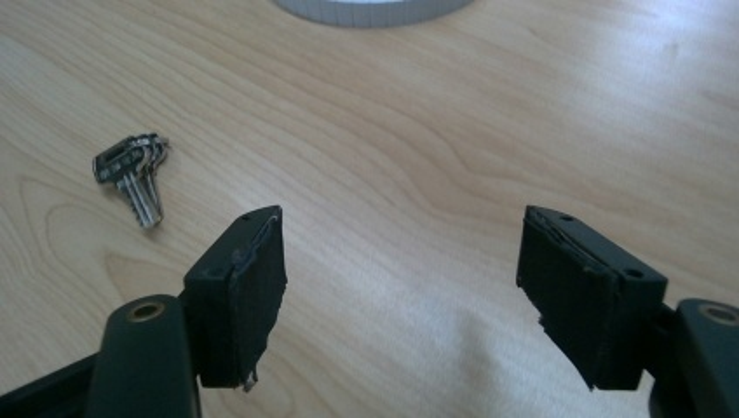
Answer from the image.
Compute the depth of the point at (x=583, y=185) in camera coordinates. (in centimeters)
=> 16.4
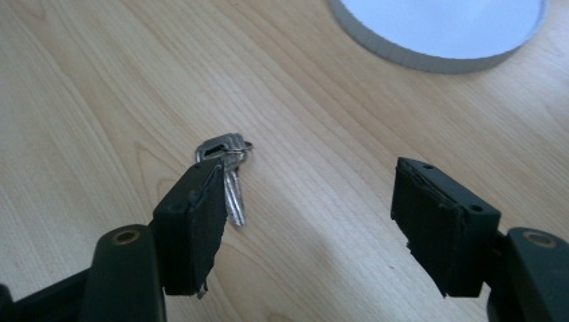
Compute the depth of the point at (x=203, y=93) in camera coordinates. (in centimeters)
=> 20.1
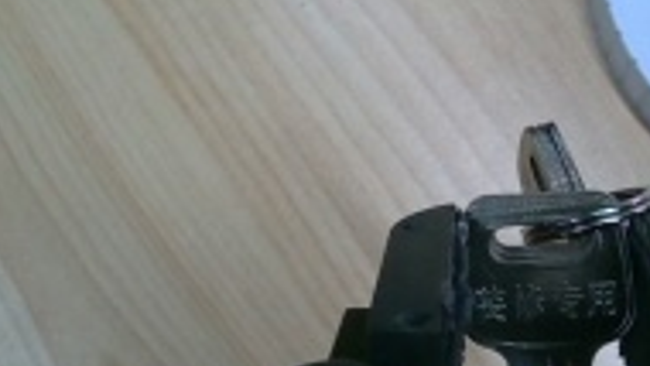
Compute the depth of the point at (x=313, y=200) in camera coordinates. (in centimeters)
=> 22.8
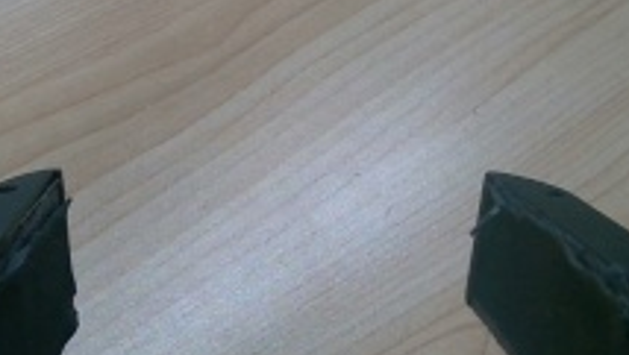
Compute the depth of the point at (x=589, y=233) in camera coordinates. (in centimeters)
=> 9.0
